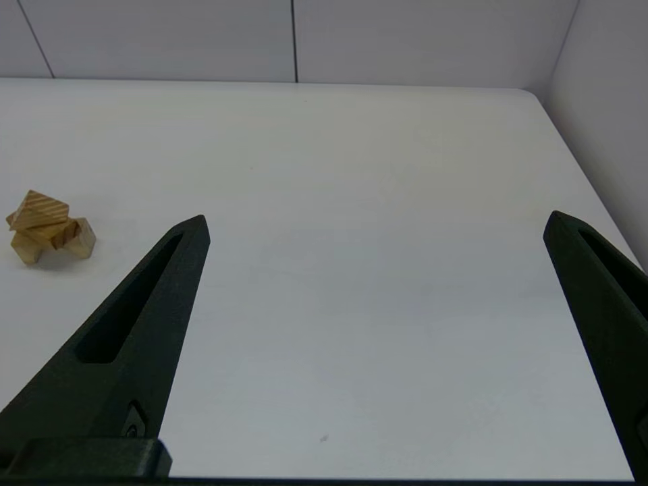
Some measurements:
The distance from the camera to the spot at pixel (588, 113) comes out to 54.9 cm.
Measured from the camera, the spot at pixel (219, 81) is 69.3 cm away.
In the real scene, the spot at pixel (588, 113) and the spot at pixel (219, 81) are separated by 53.2 cm, point to point.
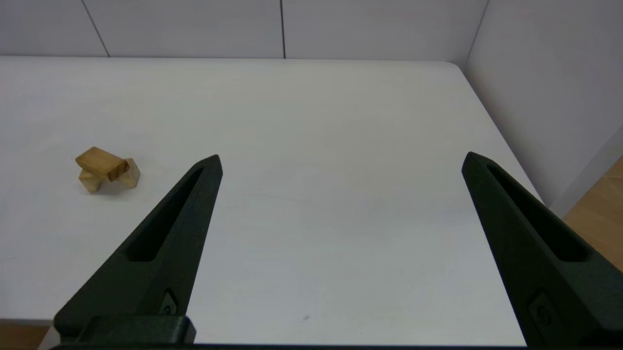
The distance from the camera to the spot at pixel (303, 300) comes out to 30.1 cm.
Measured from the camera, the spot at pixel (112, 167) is 38.0 cm away.
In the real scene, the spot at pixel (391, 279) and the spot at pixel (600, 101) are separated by 30.0 cm, point to point.
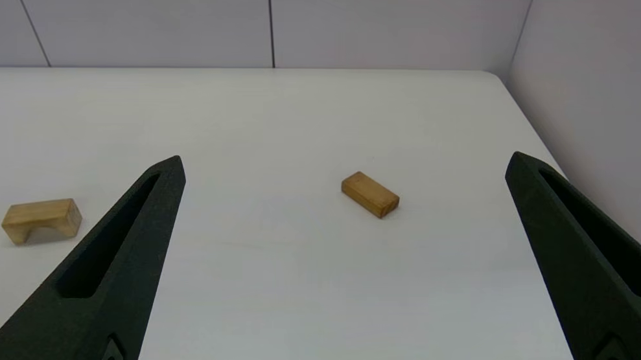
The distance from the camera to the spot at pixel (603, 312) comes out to 8.4 cm.
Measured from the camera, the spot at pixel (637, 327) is 7.5 cm away.
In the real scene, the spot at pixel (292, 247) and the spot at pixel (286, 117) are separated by 24.0 cm, point to point.
